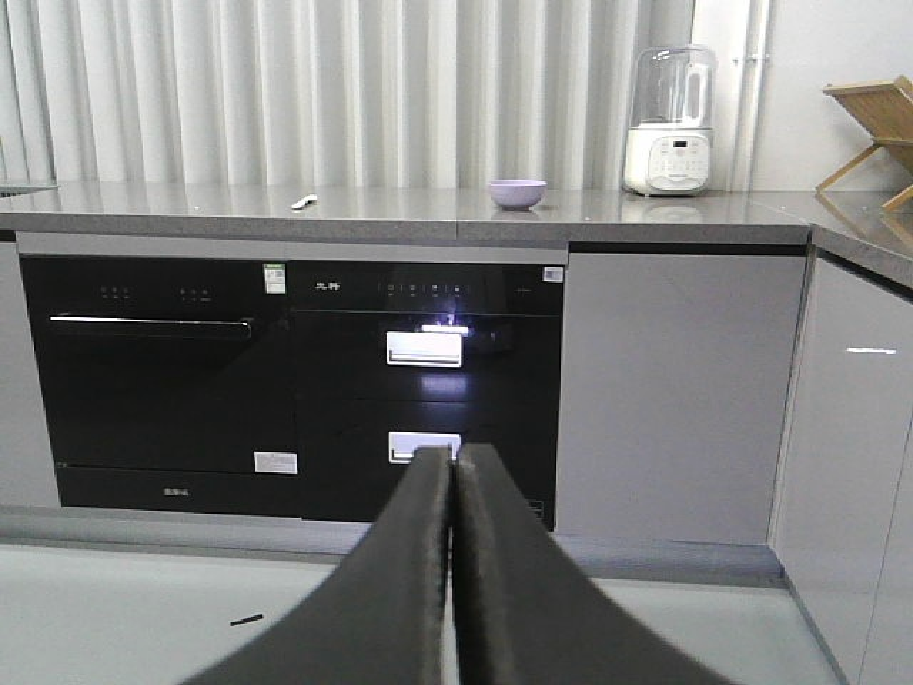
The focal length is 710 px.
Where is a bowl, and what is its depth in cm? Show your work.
Position in the image: (511, 193)
Edges: (491, 194), (542, 194)
Size in the image = 542 - 491 = 51 px
Physical size ≈ 11.0 cm
Depth = focal length · physical size / size in the image = 710 · 11.0 / 51 = 153.1 cm
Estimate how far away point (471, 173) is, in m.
2.02
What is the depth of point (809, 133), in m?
1.88
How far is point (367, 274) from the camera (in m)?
1.47
